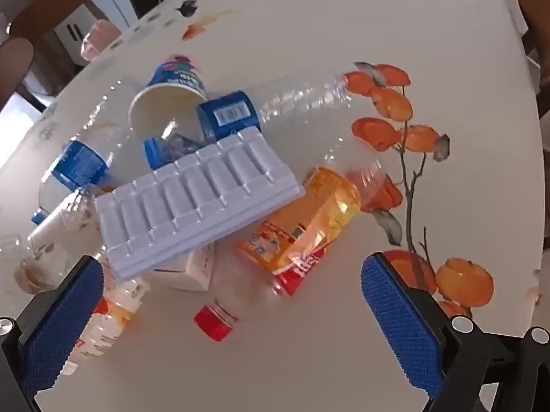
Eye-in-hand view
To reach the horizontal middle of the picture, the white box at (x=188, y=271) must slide right.
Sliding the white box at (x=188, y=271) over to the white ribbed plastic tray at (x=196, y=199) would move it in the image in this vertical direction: up.
